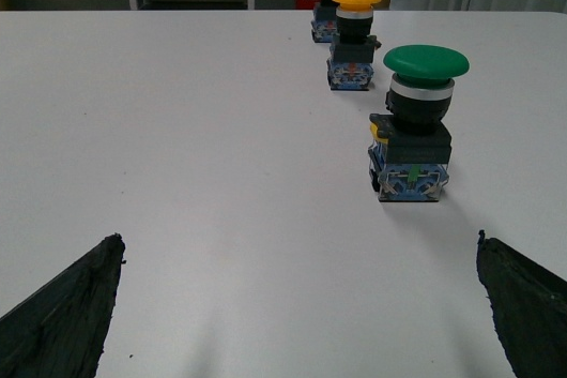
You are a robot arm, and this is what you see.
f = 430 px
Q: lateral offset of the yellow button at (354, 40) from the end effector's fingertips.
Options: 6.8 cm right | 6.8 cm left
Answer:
6.8 cm right
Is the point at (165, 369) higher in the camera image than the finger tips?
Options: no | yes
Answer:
no
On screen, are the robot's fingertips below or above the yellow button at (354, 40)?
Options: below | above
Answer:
below
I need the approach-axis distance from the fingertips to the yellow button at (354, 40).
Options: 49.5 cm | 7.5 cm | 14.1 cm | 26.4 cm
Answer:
26.4 cm
